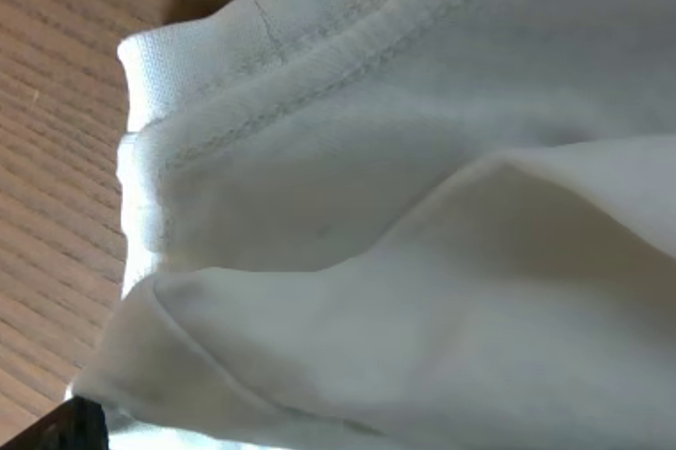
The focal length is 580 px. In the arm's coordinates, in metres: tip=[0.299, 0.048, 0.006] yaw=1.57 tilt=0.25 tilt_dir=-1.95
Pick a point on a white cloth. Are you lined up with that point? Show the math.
White cloth: at (490, 144)
Going straight down, the gripper lands at: (282, 425)
Error right in the picture ≈ 0.027 m
Error up in the picture ≈ 0.048 m
Picture right, in the arm's axes = (cos(yaw), sin(yaw)) = (cos(1.57), sin(1.57)) = (0.001, 1.000)
Picture up, in the arm's axes = (-sin(yaw), cos(yaw)) = (-1.000, 0.001)
Move = error right * picture right + error up * picture up = 0.027 * (0.001, 1.000) + 0.048 * (-1.000, 0.001) = (-0.048, 0.027) m
New position = tip + move = (0.299, 0.048) + (-0.048, 0.027) = (0.251, 0.075) m
Length of the move = sqrt((-0.048)^2 + 0.027^2) = 0.055 m
Lined up (within 0.02 m)? 0.055 >= 0.02, so no
